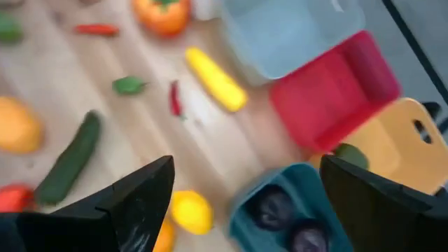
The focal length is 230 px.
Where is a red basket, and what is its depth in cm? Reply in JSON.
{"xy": [329, 96], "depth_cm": 40.7}
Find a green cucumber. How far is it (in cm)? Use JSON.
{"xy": [53, 188], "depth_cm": 27.9}
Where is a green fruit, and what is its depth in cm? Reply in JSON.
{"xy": [11, 32], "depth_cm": 29.8}
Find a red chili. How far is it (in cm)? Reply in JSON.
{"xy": [96, 29], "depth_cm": 32.7}
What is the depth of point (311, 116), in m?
0.40
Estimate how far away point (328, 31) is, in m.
0.41
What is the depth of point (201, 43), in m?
0.37
